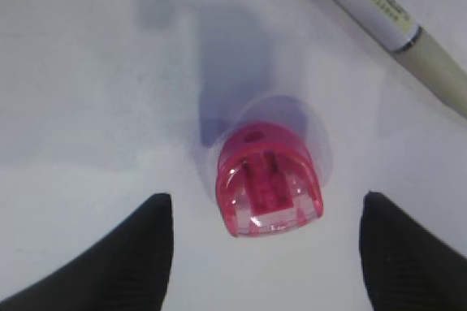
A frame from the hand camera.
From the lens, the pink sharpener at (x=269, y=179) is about 13.7 centimeters away.
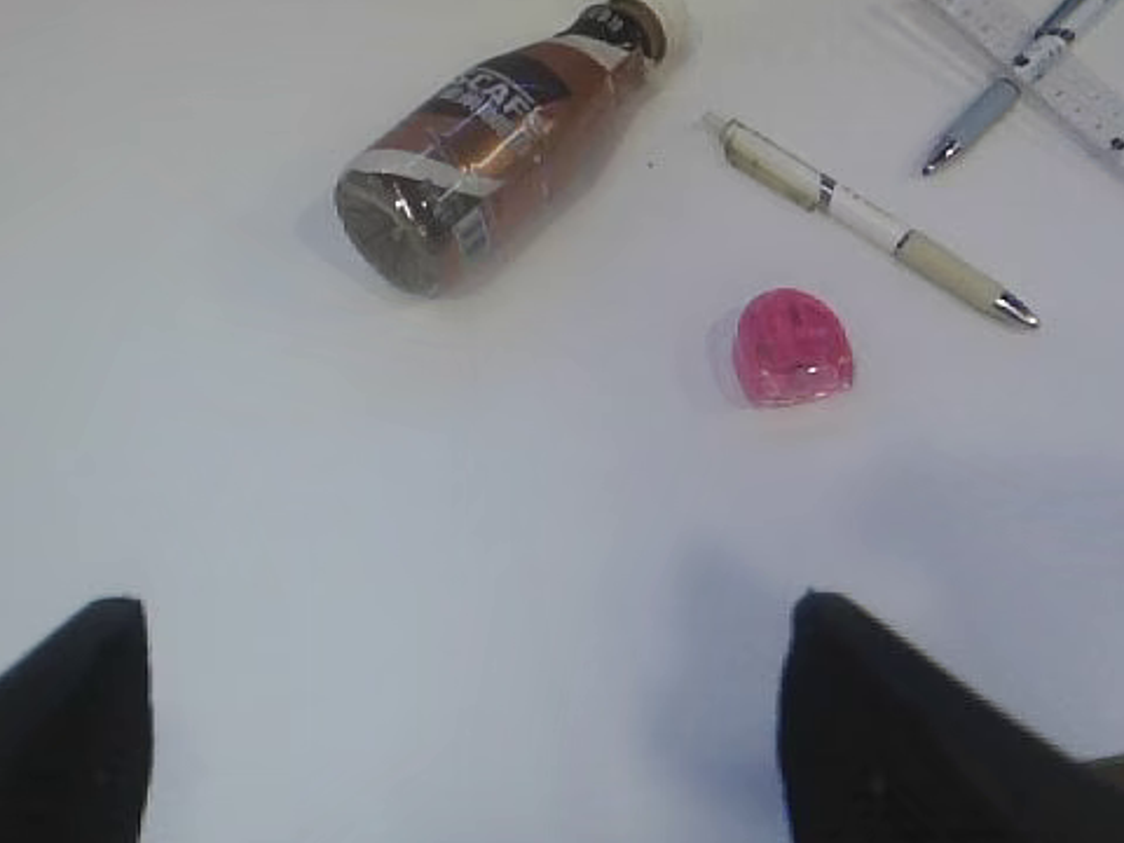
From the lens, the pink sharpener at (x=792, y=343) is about 40.6 centimeters away.
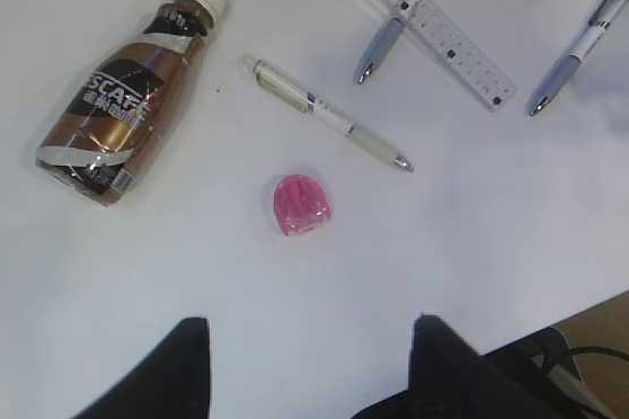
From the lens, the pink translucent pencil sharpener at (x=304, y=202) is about 38.8 centimeters away.
